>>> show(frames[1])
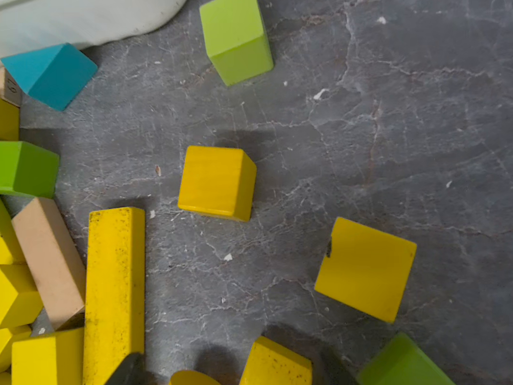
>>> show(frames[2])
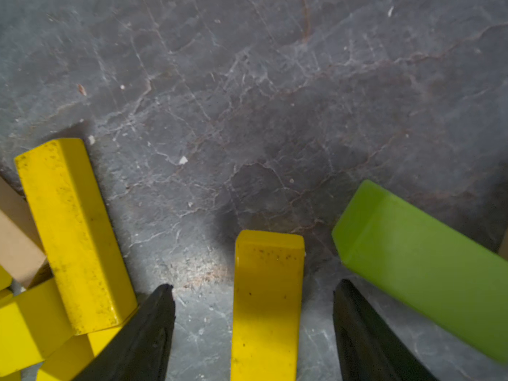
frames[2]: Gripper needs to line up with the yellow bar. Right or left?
Left
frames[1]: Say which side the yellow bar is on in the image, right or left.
Left
